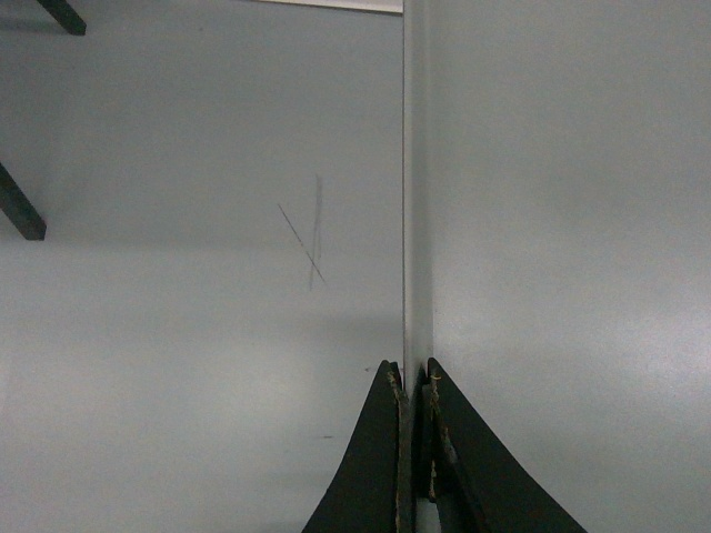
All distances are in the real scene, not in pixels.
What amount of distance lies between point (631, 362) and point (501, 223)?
0.047m

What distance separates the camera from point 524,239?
11.8 centimetres

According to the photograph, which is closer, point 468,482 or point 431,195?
point 468,482

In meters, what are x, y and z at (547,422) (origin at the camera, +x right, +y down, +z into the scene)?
(0.042, 0.035, 0.105)

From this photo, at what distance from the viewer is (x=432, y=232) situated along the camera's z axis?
118 millimetres

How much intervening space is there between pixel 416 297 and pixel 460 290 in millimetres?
12

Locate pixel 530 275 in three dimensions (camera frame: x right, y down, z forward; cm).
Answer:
(4.2, 0.0, 11.6)

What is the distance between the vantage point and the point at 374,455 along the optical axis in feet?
0.229

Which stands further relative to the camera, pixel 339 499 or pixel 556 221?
pixel 556 221

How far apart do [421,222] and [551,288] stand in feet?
0.123

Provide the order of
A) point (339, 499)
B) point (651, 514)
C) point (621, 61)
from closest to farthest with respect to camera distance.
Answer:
point (339, 499) → point (651, 514) → point (621, 61)

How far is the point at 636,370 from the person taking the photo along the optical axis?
11.0cm

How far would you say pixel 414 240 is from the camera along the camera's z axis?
122mm

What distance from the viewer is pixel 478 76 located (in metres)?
0.131

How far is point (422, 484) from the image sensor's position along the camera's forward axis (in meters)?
0.091

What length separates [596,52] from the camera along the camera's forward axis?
0.454ft

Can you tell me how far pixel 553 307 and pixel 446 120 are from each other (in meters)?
0.059

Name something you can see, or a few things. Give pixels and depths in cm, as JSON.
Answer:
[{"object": "tray", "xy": [556, 222], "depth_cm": 12.1}]
